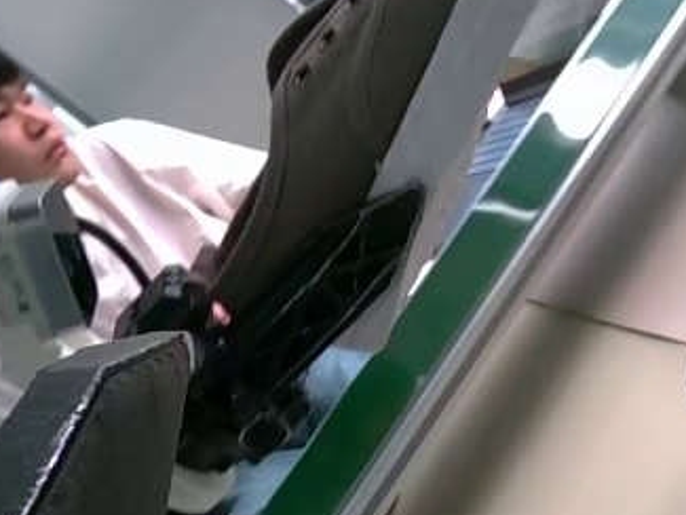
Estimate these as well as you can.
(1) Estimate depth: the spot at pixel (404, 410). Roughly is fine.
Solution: 430 millimetres
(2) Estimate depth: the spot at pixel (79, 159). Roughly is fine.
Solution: 1041 millimetres
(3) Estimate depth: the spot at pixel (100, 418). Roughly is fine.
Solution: 73 millimetres
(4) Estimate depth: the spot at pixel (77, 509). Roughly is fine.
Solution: 66 millimetres
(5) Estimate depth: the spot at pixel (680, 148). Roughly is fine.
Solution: 516 millimetres
